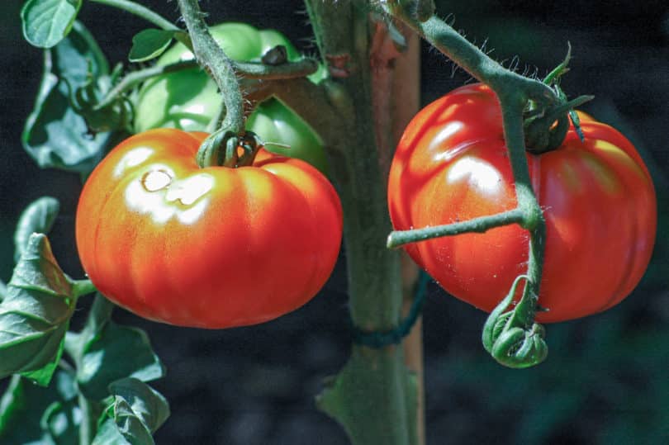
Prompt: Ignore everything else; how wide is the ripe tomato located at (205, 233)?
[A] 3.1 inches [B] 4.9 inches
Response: A

